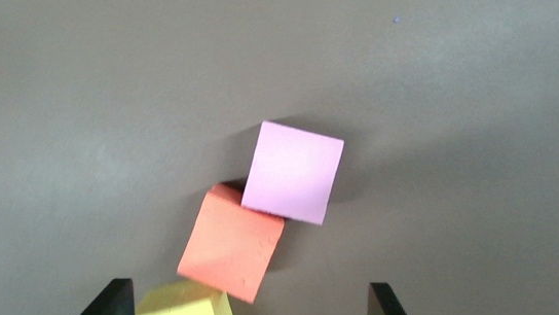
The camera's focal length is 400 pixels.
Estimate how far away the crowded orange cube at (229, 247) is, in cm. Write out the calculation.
Physical size ≈ 6.3 cm
Endpoints: (213, 288), (246, 208)
Size in pixels = sqrt((246 - 213)^2 + (288 - 208)^2) = 87 px
Distance from the camera = focal length * physical size / size in pixels = 400 * 6.3 / 87 = 29.0 cm
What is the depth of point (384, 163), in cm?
34.2
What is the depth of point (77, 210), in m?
0.339
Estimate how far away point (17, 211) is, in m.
0.338
